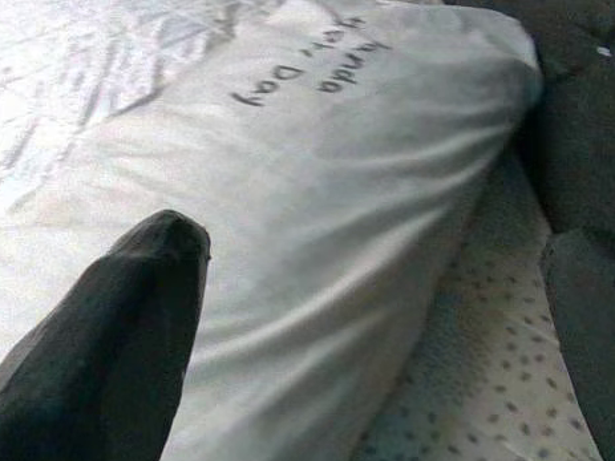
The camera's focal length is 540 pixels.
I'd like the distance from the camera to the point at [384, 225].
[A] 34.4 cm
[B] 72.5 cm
A
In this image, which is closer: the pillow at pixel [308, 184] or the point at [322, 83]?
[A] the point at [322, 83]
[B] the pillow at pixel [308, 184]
B
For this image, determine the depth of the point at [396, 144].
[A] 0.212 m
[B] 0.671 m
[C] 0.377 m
C
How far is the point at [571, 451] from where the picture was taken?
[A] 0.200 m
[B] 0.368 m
B
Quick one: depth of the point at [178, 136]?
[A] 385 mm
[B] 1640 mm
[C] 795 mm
A
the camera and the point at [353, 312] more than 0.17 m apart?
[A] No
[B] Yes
B
